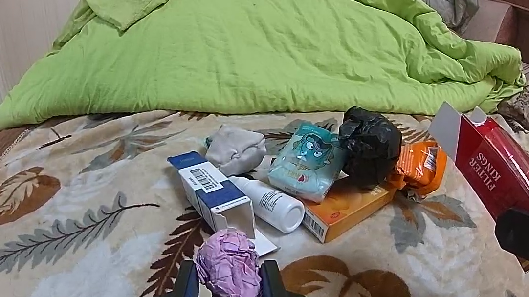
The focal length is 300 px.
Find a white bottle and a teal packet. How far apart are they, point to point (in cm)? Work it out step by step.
White bottle: pixel (273, 204), depth ≈ 24.7 cm
Teal packet: pixel (307, 161), depth ≈ 25.4 cm
Gap across the image ≈ 4.8 cm
Depth gap = 25.4 - 24.7 = 0.7 cm
Distance = sqrt(gap across the image^2 + depth gap^2) = sqrt(4.8^2 + 0.7^2) = 4.9 cm
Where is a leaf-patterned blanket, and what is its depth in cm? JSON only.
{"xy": [36, 281], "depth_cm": 20.6}
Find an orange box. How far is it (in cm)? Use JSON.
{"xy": [349, 208], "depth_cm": 24.3}
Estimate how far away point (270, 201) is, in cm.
25.0
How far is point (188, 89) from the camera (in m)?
0.49
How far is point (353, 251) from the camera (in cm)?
22.7
